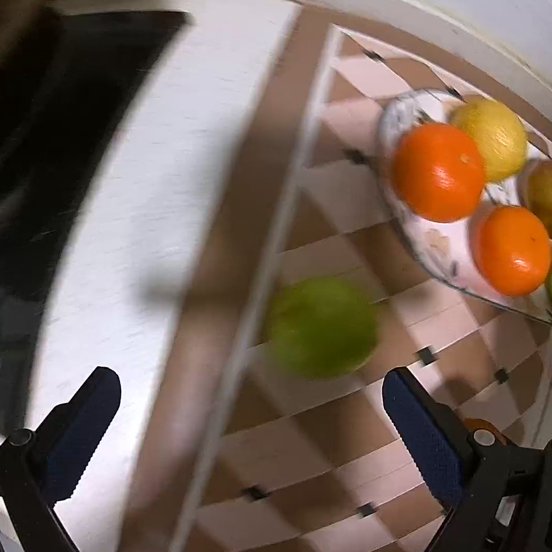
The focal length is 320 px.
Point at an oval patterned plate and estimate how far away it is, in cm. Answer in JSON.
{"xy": [446, 245], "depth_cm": 18.6}
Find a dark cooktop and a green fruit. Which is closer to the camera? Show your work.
Dark cooktop: at (80, 129), depth ≈ 20.1 cm
Green fruit: at (320, 325), depth ≈ 14.2 cm
Comparison: 14.2 < 20.1
Closer: green fruit
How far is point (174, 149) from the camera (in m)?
0.203
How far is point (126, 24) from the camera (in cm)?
21.9
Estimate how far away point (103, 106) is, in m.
0.204
